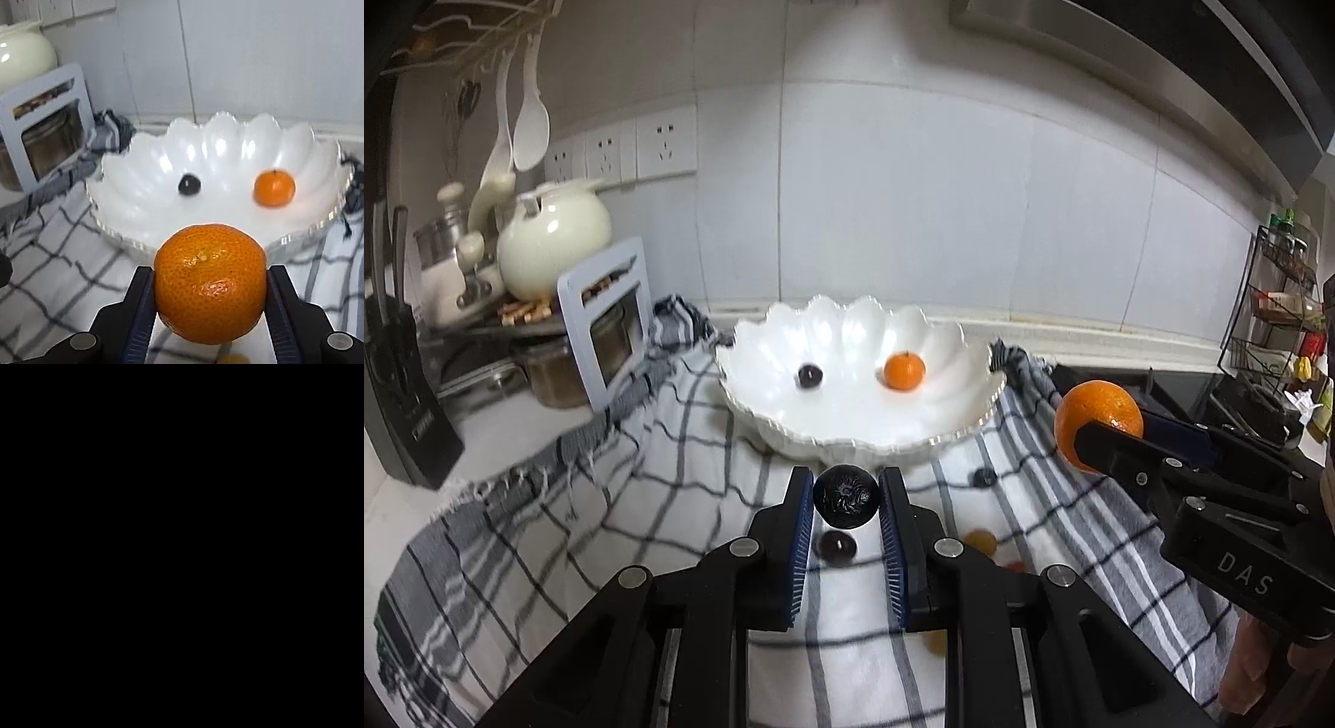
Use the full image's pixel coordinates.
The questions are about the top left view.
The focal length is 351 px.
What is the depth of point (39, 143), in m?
0.49
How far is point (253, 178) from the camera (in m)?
0.45
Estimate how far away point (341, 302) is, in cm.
27.6
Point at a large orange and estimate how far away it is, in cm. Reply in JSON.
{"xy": [210, 289], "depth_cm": 10.3}
